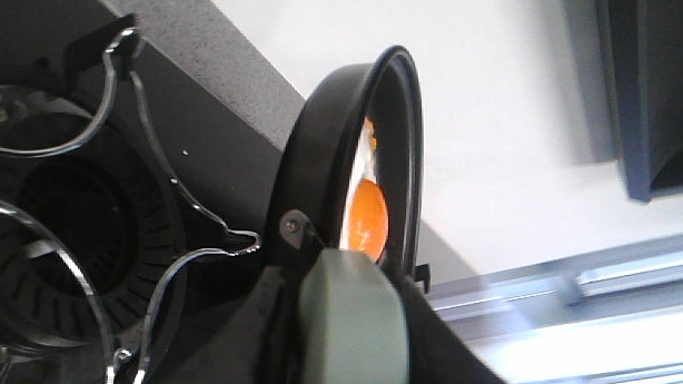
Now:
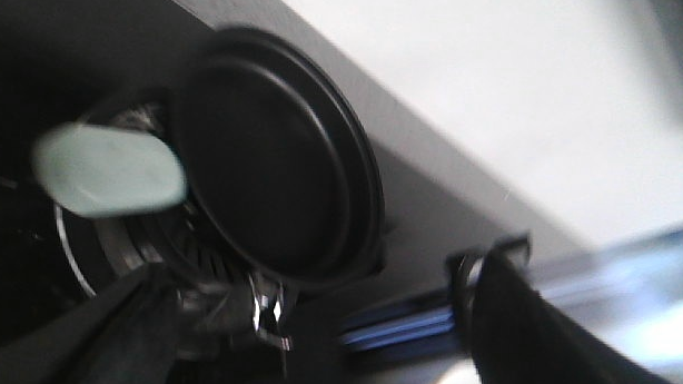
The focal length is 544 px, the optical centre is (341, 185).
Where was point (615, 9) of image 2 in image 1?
[537, 43]
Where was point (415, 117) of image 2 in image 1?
hidden
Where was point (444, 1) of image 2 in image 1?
[370, 10]
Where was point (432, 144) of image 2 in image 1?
hidden
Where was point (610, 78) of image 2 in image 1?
[522, 111]
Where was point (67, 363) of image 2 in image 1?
on the gripper
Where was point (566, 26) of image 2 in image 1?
[489, 53]
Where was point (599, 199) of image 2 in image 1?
[495, 226]
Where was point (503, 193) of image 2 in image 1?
hidden
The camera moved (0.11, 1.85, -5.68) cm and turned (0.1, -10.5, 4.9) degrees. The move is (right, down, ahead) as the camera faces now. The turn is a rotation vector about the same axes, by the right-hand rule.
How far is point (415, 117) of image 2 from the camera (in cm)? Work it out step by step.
Same point in image 1: hidden, so can't triangulate
Depth: about 69.9 cm
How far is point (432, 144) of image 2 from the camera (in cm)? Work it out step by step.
Same point in image 1: hidden, so can't triangulate
Depth: about 71.4 cm
